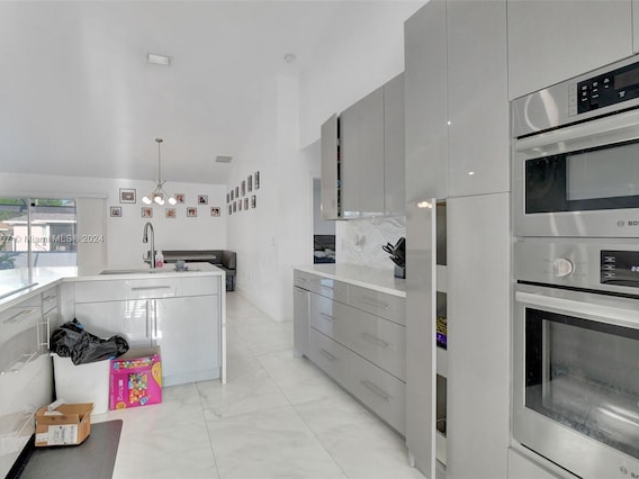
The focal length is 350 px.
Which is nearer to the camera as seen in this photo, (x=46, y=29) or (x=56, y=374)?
(x=56, y=374)

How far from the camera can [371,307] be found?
81.0 inches

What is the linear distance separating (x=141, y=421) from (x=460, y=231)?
2.14m

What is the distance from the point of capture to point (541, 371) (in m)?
1.14

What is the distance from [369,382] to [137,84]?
4.67 m

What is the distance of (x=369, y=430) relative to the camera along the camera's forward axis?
2012mm

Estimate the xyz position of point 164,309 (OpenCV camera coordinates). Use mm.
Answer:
(-1165, 530, 2604)

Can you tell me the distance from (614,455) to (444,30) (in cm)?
160

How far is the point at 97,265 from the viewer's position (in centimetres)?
784

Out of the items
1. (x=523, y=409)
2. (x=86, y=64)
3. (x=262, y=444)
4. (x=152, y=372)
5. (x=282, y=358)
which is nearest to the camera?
(x=523, y=409)

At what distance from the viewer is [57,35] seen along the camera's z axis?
355cm

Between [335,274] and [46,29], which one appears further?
[46,29]

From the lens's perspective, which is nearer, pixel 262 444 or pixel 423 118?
pixel 423 118

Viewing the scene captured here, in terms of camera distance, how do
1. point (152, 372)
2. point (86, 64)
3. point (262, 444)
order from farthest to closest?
point (86, 64)
point (152, 372)
point (262, 444)

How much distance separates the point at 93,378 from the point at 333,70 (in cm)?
346

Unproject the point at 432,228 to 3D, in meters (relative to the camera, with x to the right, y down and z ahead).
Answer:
(0.50, -0.05, 1.53)

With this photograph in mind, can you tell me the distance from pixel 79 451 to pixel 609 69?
2.72 meters

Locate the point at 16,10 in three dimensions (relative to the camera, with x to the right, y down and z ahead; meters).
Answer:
(-2.79, -2.11, 3.18)

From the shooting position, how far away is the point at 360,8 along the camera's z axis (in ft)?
10.4

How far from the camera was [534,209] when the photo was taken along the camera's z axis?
1.13 meters

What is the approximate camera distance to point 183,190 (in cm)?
871

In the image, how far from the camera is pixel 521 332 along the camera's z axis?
1.18 metres

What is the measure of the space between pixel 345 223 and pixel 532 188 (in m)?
2.47
